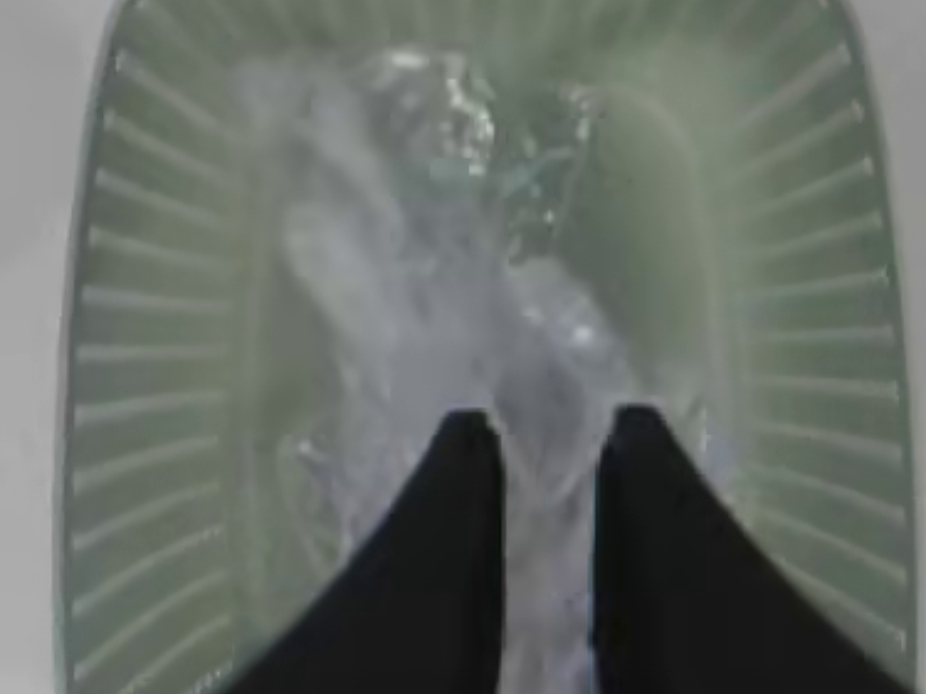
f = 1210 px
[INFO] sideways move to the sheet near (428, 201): left by 1 inch
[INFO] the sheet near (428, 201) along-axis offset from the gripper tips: 7 inches
